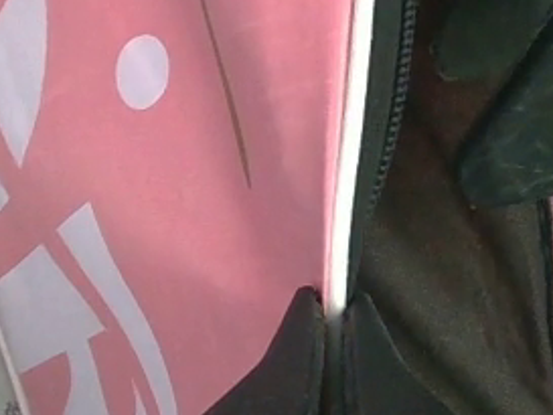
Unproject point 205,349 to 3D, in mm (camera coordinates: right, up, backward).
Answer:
(-13, -28, -174)

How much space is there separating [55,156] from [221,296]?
0.07 meters

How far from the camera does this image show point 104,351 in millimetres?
206

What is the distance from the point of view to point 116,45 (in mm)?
193

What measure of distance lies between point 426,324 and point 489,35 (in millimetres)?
77

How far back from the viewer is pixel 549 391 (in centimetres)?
23.6

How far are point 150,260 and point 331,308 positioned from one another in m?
0.06

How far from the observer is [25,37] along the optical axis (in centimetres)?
22.3

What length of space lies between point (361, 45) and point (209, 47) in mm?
38

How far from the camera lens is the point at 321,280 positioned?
0.463ft

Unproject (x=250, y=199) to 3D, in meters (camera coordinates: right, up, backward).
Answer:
(-0.004, 0.002, -0.160)

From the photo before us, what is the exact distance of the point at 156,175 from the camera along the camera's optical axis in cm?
18.4

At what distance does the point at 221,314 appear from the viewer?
169 millimetres

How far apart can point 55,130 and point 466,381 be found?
123 millimetres

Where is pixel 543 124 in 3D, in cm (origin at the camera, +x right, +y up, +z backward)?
(4.9, 1.5, -15.4)

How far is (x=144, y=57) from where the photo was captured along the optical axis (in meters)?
0.18

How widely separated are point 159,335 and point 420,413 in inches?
4.09

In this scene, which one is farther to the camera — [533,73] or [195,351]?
[195,351]

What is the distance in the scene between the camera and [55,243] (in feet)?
0.72
